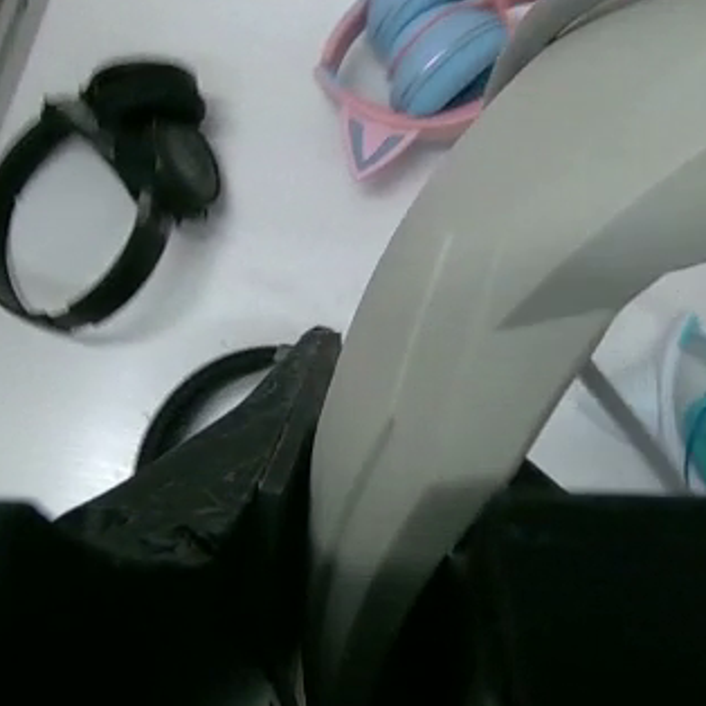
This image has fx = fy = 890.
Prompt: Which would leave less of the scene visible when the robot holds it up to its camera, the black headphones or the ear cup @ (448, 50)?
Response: The black headphones

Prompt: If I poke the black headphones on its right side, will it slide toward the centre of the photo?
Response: No

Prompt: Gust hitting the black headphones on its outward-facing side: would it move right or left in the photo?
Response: Right

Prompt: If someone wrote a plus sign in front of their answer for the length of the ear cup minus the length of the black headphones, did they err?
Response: Yes

